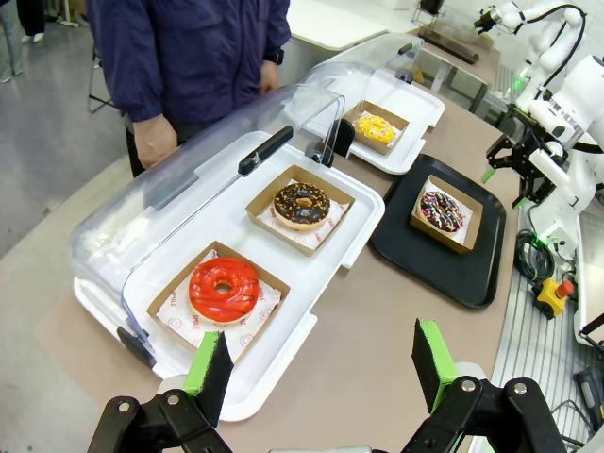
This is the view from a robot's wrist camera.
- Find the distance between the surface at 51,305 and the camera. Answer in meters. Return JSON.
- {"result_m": 1.115}
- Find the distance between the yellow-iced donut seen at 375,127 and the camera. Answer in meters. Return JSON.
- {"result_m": 0.740}
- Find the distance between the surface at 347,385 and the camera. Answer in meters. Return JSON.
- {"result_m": 0.415}
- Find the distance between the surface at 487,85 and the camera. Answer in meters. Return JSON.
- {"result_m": 1.427}
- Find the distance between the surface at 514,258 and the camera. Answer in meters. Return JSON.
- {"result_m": 0.824}
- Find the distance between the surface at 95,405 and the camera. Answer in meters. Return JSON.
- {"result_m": 0.947}
